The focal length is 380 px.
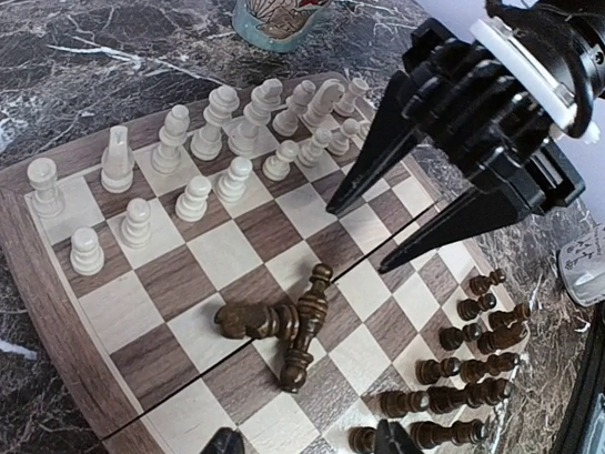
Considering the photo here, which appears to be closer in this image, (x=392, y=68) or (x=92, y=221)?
(x=92, y=221)

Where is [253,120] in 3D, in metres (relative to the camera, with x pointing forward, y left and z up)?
(0.204, 0.027, 0.059)

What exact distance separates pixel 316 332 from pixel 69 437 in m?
0.13

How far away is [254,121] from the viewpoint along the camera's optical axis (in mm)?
205

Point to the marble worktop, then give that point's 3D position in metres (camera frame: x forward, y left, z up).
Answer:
[22,39], at (0.221, 0.221, 0.151)

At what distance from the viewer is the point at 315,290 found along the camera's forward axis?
188 millimetres

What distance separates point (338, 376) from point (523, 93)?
0.16 meters

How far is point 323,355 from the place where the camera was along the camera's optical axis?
190mm

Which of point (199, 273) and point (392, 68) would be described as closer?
point (199, 273)

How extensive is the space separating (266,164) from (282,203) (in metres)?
0.03

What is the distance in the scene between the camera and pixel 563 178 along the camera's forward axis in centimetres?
13.2

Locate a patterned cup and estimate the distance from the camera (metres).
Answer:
(289, 6), 0.287 metres

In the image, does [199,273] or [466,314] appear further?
[466,314]

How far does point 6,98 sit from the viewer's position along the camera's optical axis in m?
0.20

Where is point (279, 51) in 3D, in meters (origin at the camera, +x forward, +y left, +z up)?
(0.337, 0.022, 0.167)

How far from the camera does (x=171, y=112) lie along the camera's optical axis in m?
0.17

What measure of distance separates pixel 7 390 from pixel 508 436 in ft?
1.14

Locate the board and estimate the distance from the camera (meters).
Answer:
(18, 233), 0.147 meters

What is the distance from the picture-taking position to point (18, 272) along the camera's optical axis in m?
0.14

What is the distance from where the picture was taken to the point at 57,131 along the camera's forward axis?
20.5 cm
